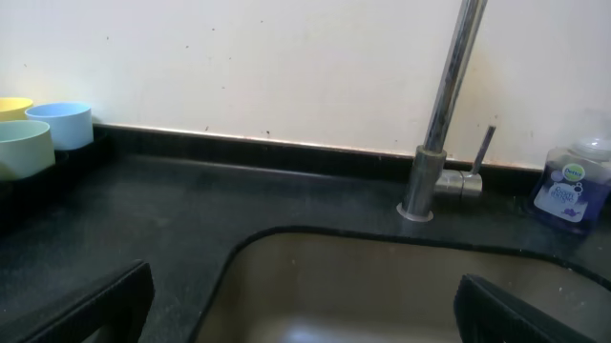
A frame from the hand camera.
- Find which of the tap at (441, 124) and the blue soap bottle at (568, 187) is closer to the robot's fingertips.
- the tap
